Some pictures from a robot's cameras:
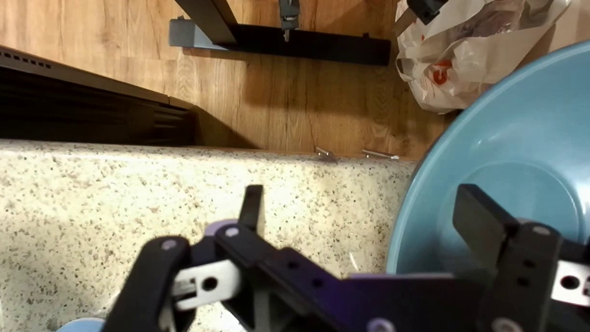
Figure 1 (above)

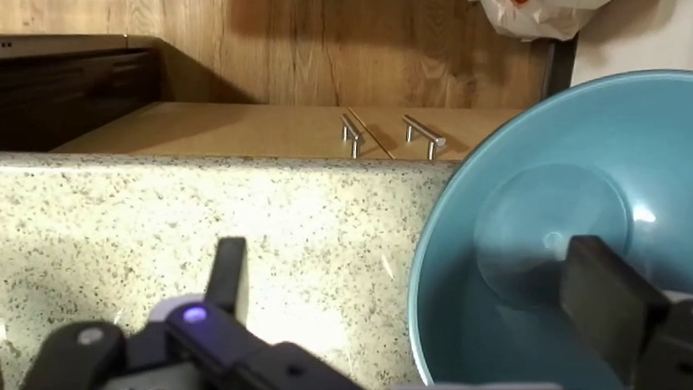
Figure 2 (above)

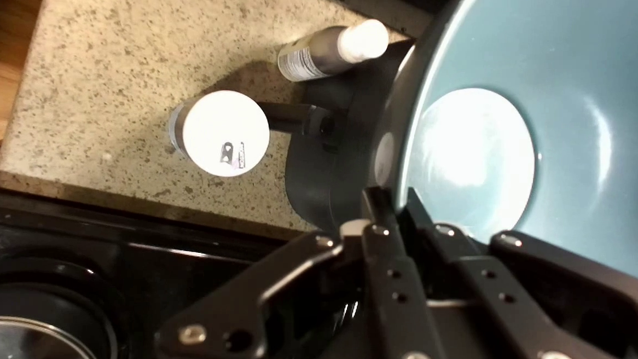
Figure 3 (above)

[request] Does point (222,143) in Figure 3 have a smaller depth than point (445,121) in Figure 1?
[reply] yes
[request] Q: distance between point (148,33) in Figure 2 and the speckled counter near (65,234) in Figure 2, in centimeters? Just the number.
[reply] 86.2
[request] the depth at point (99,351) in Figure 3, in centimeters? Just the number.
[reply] 40.3
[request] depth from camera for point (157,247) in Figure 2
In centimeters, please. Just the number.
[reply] 49.2
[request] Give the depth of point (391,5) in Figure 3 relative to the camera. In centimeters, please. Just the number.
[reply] 58.8
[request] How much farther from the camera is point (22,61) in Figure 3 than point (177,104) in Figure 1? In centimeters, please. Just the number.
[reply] 14.4
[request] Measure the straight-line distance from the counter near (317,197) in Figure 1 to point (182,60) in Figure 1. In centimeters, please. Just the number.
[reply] 95.4
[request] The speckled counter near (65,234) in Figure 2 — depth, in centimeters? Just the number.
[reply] 48.1
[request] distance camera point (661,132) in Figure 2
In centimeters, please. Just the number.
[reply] 43.7
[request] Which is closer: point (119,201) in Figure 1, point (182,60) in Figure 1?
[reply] point (119,201) in Figure 1
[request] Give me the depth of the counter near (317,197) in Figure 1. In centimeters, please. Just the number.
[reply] 32.4
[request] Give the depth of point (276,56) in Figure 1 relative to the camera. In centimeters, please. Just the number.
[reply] 112.1
